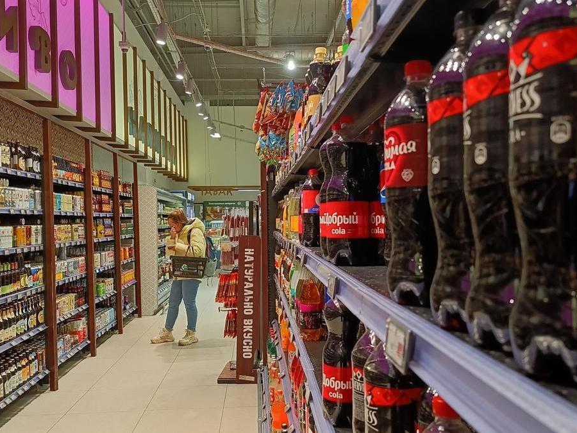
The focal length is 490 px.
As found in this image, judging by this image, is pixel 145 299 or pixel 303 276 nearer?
pixel 303 276

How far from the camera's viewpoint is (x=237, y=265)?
5343 mm

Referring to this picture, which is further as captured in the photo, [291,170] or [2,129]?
[2,129]

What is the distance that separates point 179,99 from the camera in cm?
1380

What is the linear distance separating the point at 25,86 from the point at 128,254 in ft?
12.8

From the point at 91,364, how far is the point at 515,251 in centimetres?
556

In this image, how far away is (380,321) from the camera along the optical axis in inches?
32.6

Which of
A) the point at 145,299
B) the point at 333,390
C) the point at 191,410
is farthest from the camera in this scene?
the point at 145,299

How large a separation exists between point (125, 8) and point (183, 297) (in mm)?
5501

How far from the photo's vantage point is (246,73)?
13.6 metres

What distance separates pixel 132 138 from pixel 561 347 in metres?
7.41

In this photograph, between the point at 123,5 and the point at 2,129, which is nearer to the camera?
the point at 2,129

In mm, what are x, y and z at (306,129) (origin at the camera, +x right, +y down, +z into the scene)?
(67, -324, 1812)

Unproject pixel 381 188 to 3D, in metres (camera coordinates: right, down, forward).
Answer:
(0.22, -0.07, 1.17)

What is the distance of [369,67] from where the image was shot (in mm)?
1033

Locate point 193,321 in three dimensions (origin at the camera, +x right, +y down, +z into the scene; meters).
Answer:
(-1.17, 1.30, 6.02)

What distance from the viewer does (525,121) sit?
46 cm

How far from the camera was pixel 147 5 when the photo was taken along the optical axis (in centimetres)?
924

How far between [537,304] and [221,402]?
411cm

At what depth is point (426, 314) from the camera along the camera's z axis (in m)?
0.71

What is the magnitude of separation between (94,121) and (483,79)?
560 centimetres

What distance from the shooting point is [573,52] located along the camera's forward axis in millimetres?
439

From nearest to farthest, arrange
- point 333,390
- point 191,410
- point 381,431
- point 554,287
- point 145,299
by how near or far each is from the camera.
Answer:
point 554,287 < point 381,431 < point 333,390 < point 191,410 < point 145,299
